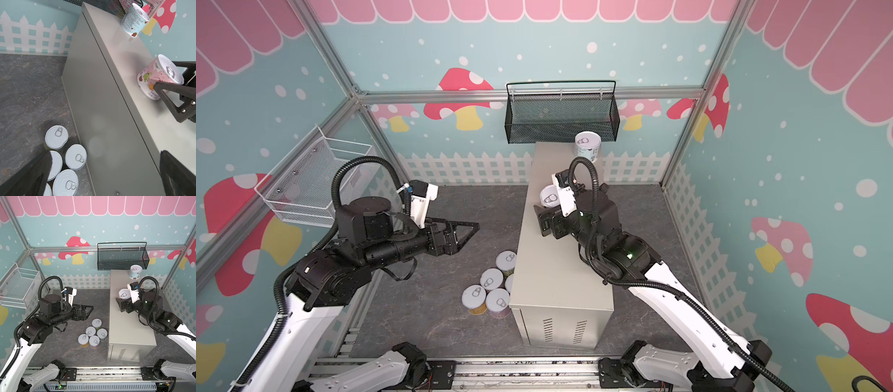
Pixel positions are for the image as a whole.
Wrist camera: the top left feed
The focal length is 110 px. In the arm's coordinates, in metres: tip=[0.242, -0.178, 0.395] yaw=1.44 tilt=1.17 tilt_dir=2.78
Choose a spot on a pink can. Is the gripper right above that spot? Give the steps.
Pink can: pixel (159, 76)
Spot straight below the gripper: (48, 176)
Gap right in the image ≈ 0.115 m
Gap up in the image ≈ 0.137 m
Image right, in the arm's axes = (cos(yaw), sin(yaw)) = (cos(1.44), sin(1.44)) = (0.130, 0.991)
Image up, in the arm's axes = (-sin(yaw), cos(yaw)) = (-0.991, 0.130)
Move = gap right · image right + gap up · image up = 0.115 · (0.130, 0.991) + 0.137 · (-0.991, 0.130) = (-0.121, 0.132) m
Goal = tip + move = (0.242, -0.178) + (-0.121, 0.132) = (0.121, -0.046) m
Length of the move = √((-0.121)² + 0.132²) = 0.179 m
Lined up (within 0.02 m)? 0.179 ≥ 0.02, so no
